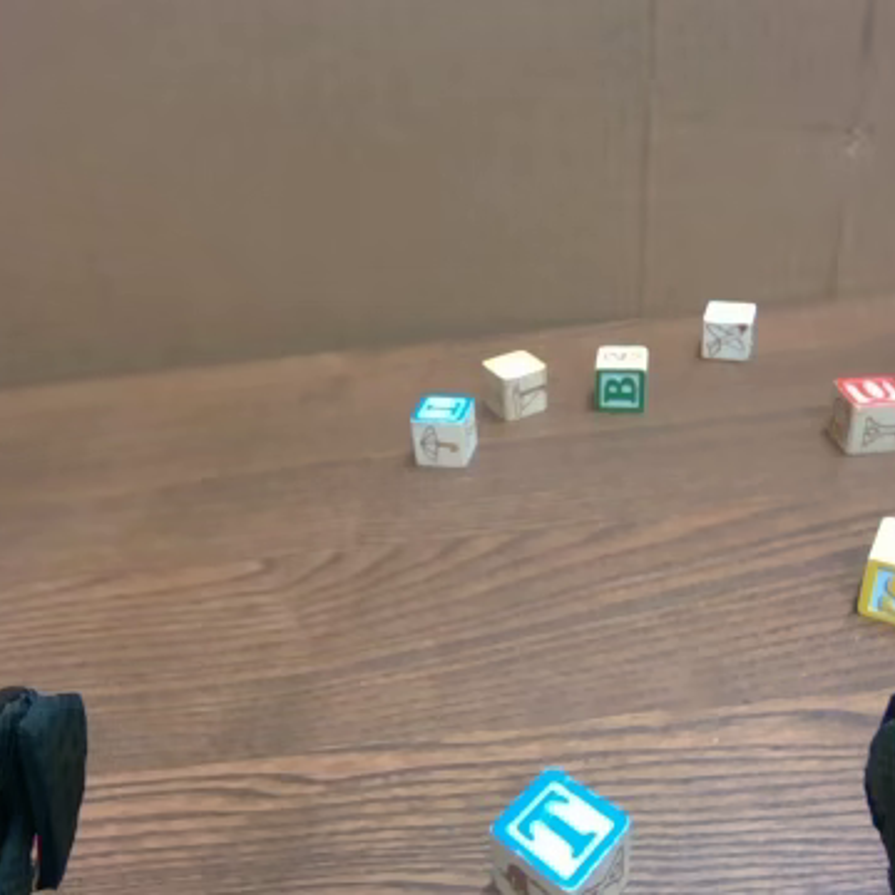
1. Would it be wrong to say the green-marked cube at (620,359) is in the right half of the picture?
no
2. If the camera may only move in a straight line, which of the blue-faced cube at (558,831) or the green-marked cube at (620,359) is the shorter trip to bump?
the blue-faced cube
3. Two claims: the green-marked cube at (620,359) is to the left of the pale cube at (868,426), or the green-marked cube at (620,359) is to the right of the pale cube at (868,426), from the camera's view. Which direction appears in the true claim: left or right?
left
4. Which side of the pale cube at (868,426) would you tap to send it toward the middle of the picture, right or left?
right
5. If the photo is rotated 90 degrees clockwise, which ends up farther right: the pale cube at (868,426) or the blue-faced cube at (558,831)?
the pale cube
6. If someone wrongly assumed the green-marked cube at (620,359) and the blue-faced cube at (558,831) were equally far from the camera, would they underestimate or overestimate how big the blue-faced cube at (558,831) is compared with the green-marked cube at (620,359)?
overestimate
